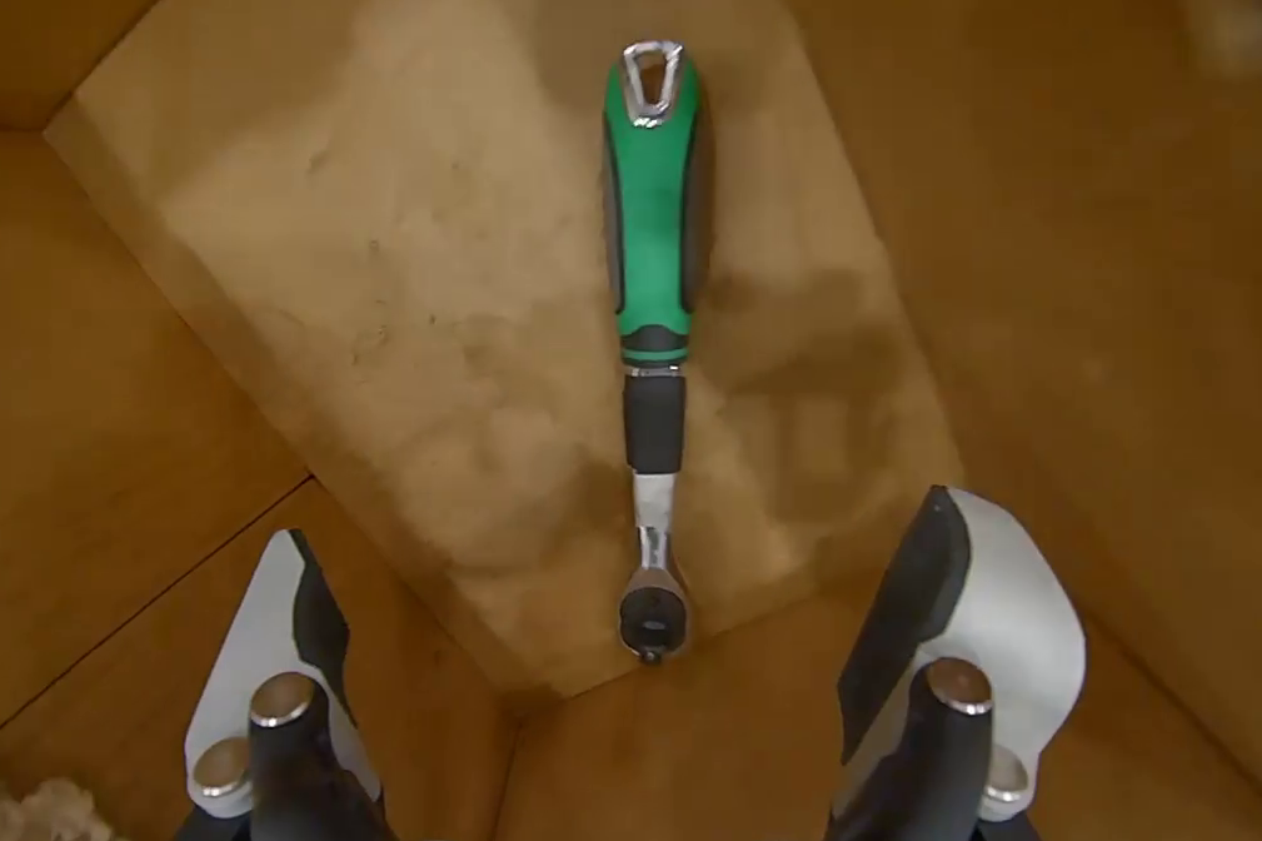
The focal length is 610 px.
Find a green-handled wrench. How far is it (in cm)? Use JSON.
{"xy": [654, 127], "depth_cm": 15.6}
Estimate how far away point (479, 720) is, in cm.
25.2
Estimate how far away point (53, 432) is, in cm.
15.7
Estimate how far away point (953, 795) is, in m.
0.066
